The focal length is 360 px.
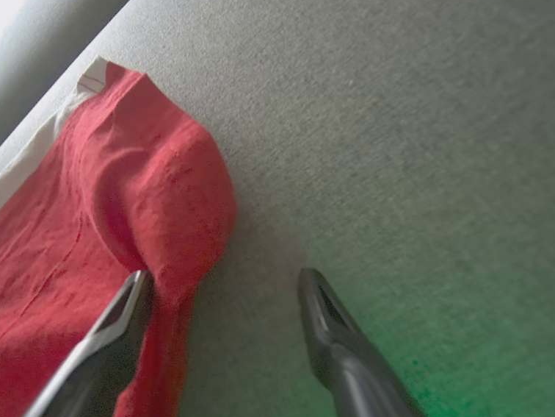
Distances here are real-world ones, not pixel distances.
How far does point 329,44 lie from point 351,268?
0.287 ft

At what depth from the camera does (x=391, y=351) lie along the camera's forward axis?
9.6cm

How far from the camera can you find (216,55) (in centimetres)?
17.8

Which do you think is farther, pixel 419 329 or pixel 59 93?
pixel 59 93

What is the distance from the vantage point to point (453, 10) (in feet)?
0.42

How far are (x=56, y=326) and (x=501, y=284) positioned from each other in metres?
0.14

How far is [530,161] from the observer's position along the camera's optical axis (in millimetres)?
100

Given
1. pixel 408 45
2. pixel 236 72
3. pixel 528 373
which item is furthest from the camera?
pixel 236 72

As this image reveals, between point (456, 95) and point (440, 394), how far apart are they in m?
0.08

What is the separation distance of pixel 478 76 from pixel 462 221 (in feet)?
0.14

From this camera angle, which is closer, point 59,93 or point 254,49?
point 254,49

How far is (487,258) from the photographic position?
9.6 cm

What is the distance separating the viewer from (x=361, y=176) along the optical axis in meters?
0.12

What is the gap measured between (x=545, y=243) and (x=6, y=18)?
89.1 cm

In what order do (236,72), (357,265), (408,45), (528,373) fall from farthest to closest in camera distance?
1. (236,72)
2. (408,45)
3. (357,265)
4. (528,373)

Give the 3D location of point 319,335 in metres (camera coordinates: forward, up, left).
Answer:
(0.083, -0.028, -0.009)

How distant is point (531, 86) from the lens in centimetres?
10.7

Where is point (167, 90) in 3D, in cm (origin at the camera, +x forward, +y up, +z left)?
(18.7, 6.1, 5.7)

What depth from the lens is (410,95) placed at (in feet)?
0.40

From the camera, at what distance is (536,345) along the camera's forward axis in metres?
0.09

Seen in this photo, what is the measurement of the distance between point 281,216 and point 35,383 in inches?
4.30

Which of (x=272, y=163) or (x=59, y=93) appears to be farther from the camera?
(x=59, y=93)

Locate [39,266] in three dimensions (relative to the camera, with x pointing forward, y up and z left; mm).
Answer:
(144, -25, 102)
